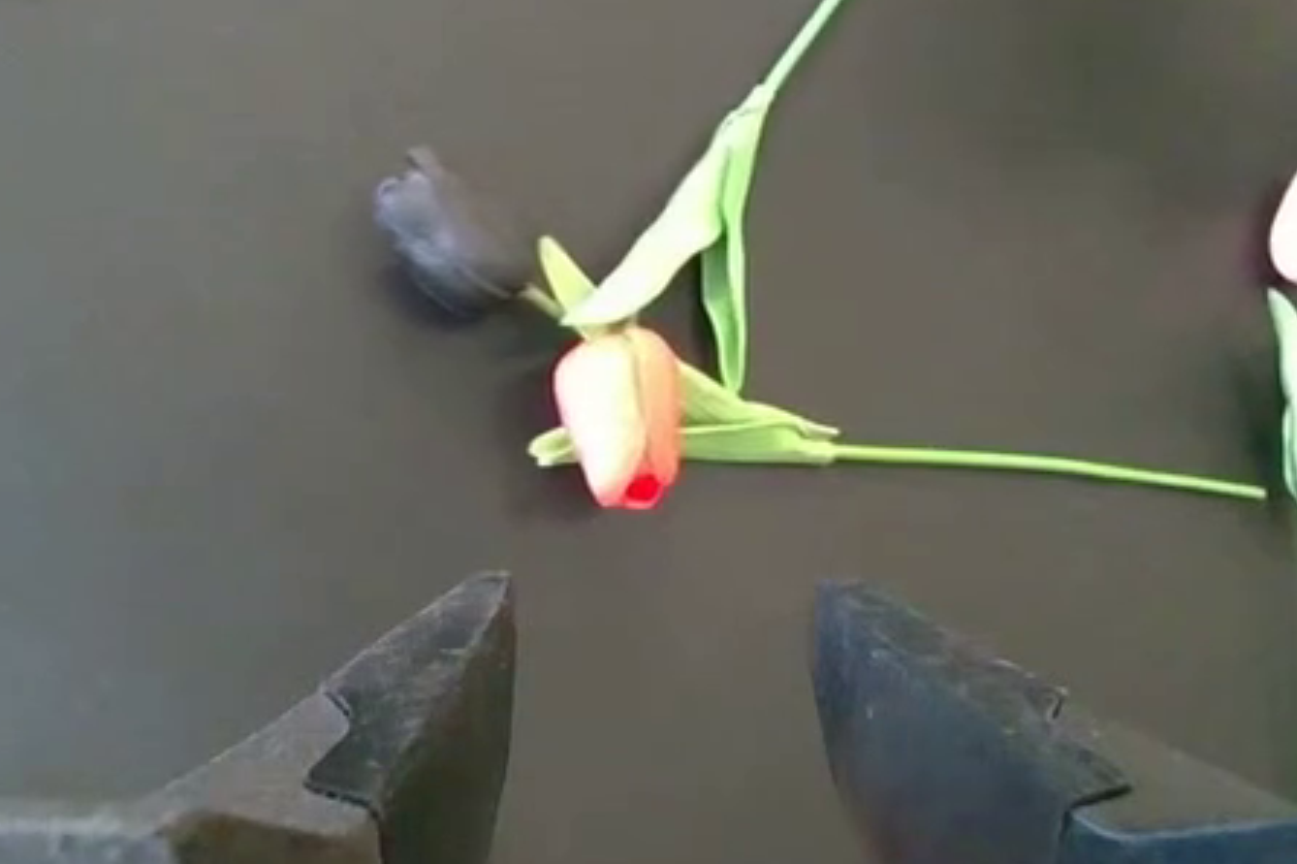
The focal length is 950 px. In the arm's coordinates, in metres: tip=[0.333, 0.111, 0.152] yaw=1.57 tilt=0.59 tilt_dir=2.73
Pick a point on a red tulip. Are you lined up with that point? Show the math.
Red tulip: at (620, 414)
Going straight down, the gripper lands at: (477, 634)
Error right in the image ≈ 0.031 m
Error up in the image ≈ 0.056 m
Image right, in the arm's axes = (cos(yaw), sin(yaw)) = (cos(1.57), sin(1.57)) = (0.001, 1.000)
Image up, in the arm's axes = (-sin(yaw), cos(yaw)) = (-1.000, 0.001)
Move = error right * image right + error up * image up = 0.031 * (0.001, 1.000) + 0.056 * (-1.000, 0.001) = (-0.056, 0.031) m
New position = tip + move = (0.333, 0.111) + (-0.056, 0.031) = (0.277, 0.142) m
Length of the move = sqrt((-0.056)^2 + 0.031^2) = 0.064 m
Lined up (within 0.02 m)? 0.064 >= 0.02, so no
